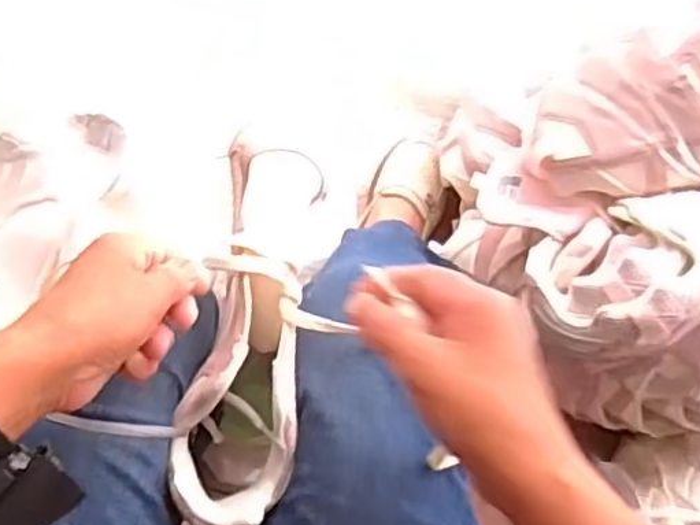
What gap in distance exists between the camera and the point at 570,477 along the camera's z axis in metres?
0.332

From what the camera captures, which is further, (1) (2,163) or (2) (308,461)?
(1) (2,163)

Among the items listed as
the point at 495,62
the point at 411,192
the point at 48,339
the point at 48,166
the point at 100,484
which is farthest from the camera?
the point at 495,62

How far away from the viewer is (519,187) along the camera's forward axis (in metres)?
0.781

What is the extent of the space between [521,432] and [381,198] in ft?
1.939

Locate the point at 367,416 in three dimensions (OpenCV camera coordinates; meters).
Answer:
(0.009, 0.088, 0.468)

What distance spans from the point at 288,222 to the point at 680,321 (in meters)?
0.363

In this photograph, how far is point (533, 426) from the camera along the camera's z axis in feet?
1.122

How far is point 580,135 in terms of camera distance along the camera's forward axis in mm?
731

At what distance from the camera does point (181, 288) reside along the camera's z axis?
0.411 meters

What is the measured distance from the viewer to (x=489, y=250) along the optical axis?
2.769 ft

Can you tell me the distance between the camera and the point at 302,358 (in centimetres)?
49.3

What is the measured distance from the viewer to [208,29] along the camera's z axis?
3.683 feet

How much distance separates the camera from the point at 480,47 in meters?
1.153

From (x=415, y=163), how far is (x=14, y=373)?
0.686m

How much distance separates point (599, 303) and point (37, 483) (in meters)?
0.492

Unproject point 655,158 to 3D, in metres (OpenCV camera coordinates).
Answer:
(0.254, -0.088, 0.725)

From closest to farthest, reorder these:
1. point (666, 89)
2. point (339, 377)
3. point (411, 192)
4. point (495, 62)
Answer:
point (339, 377), point (666, 89), point (411, 192), point (495, 62)

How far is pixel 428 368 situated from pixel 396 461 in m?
0.123

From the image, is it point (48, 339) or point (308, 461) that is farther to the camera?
point (308, 461)

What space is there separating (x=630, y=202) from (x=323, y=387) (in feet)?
1.250

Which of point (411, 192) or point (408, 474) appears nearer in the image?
point (408, 474)

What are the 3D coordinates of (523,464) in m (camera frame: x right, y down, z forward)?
(0.068, 0.081, 0.337)
